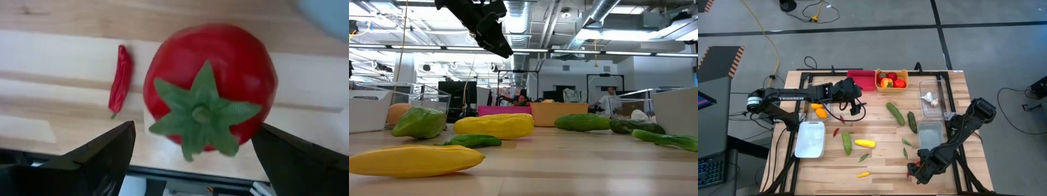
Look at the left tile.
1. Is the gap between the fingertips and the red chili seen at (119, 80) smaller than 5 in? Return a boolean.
true
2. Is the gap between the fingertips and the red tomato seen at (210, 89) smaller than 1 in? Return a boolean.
false
